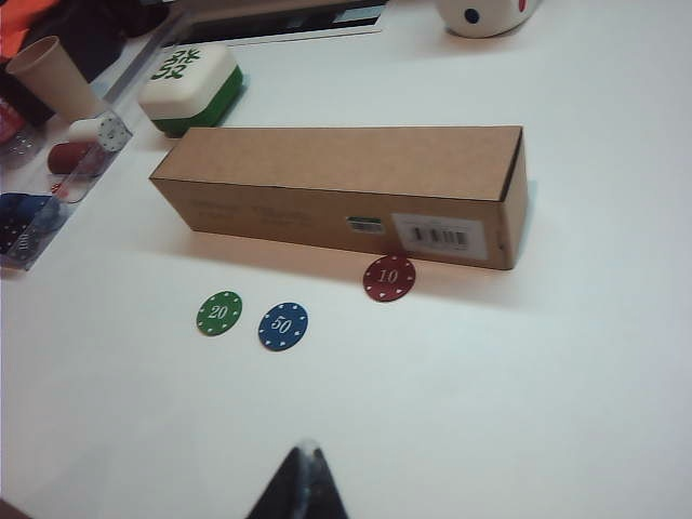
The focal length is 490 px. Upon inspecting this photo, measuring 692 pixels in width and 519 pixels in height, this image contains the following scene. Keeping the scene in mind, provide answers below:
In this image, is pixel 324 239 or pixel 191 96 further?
pixel 191 96

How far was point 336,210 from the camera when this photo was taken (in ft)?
1.135

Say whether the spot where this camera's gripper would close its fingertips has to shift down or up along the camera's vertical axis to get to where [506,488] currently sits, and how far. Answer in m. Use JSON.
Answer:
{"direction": "down", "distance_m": 0.081}

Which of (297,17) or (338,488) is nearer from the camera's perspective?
(338,488)

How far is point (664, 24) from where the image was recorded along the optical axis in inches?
16.53

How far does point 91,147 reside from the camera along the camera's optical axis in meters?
0.559

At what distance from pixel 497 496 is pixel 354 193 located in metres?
0.194

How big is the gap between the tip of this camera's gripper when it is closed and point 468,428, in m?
0.204

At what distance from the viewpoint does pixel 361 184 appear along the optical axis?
12.78 inches

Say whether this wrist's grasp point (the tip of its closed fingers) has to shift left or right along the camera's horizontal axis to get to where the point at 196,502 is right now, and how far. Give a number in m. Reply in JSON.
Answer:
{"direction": "left", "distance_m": 0.086}

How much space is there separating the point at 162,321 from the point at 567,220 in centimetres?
31.8

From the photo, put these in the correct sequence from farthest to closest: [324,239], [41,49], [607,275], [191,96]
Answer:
[41,49], [191,96], [324,239], [607,275]

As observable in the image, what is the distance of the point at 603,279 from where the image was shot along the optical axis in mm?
303

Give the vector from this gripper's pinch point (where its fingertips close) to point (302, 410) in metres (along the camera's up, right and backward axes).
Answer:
(-0.061, -0.023, -0.220)

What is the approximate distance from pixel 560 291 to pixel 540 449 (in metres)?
0.098

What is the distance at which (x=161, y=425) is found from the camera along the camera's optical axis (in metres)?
0.343

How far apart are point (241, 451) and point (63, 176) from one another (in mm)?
426

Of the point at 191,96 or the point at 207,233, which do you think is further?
the point at 191,96

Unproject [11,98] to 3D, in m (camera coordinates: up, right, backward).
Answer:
(0.218, -0.468, -0.675)

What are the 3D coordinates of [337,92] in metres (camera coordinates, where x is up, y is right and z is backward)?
(0.174, -0.015, -0.518)

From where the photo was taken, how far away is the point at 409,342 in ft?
1.050

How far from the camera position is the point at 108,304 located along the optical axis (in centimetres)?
43.7

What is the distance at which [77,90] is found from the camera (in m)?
0.660

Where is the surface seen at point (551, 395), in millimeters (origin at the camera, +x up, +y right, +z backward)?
(-76, 110, -273)

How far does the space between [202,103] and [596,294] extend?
425 millimetres

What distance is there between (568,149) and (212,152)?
0.916ft

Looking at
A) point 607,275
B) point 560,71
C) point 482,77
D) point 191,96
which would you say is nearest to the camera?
point 607,275
